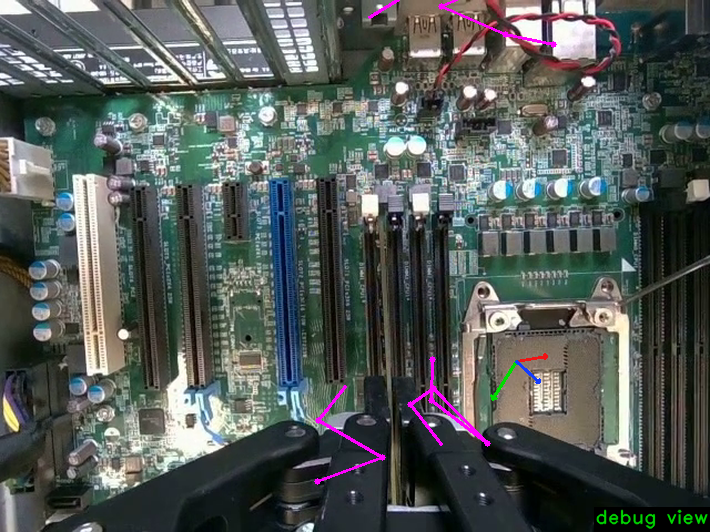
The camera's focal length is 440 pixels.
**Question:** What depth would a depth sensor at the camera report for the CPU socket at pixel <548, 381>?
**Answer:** Roughly 7.8 inches from the viewpoint.

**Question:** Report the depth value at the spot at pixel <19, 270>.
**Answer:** It's roughly 7.6 inches from the lens.

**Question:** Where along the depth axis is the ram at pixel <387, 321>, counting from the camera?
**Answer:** Approximately 7.7 inches.

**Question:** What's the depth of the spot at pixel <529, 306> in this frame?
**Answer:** The spot at pixel <529, 306> sits about 7.7 inches away.

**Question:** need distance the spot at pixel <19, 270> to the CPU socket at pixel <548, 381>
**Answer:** Estimated: 9.6 inches.

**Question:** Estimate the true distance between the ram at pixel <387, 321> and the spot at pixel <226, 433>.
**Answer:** About 3.6 inches, straight-line.

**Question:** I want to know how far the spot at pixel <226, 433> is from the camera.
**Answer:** Roughly 8.0 inches.

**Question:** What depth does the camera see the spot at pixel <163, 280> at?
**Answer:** Depth: 7.8 inches.

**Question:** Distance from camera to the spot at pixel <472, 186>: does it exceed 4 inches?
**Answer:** Yes.

